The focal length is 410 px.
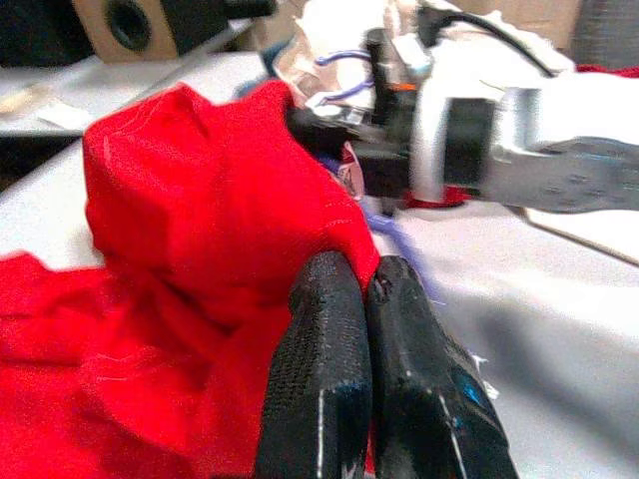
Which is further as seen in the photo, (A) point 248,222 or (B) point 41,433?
(B) point 41,433

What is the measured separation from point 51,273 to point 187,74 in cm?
55.4

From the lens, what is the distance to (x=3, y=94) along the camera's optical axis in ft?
2.525

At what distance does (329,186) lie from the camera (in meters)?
0.107

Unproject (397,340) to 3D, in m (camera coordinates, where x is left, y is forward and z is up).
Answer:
(-0.012, 0.063, -0.015)

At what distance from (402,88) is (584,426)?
0.696ft

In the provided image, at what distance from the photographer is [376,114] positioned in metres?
0.229

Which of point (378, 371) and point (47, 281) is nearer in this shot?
point (378, 371)

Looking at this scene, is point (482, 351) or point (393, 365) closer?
point (393, 365)

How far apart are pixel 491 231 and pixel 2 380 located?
36.4cm

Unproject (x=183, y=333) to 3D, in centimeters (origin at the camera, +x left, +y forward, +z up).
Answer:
(8.0, 23.4, -5.3)

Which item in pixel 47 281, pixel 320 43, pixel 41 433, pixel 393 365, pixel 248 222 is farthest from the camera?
pixel 320 43

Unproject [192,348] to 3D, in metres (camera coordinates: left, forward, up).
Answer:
(0.074, 0.231, -0.061)

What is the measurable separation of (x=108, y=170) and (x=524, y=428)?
0.272 meters

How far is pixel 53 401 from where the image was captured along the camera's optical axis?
232 millimetres

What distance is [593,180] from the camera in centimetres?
17.9

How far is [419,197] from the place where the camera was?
21.9 centimetres

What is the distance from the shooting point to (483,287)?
29.8 cm

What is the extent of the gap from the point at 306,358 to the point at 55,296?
0.959 ft

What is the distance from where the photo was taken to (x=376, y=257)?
0.088 m

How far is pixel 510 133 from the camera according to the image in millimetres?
185

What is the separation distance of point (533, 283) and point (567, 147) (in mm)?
153

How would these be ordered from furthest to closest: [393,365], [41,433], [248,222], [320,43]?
[320,43]
[41,433]
[248,222]
[393,365]
